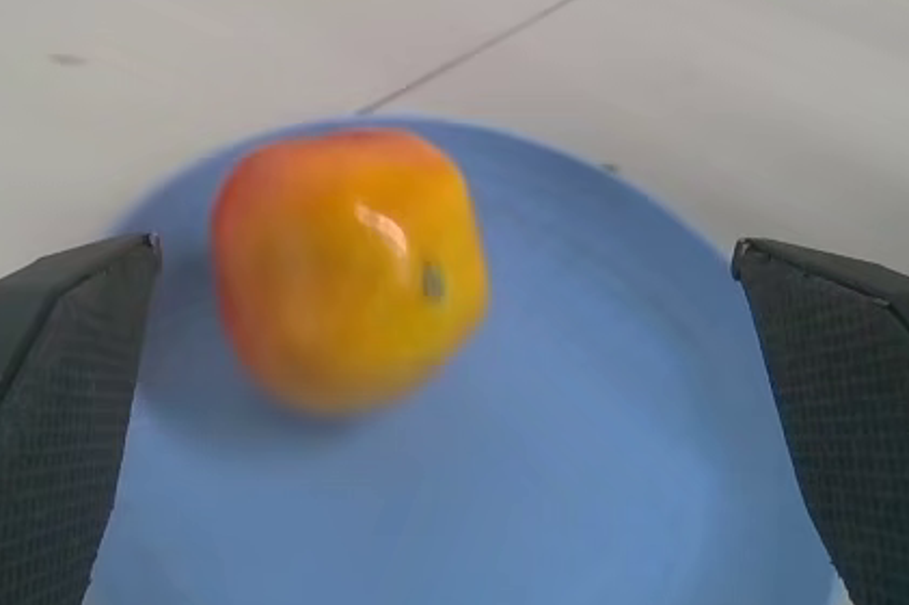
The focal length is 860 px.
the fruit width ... 6.2 cm
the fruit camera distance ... 18.1 cm
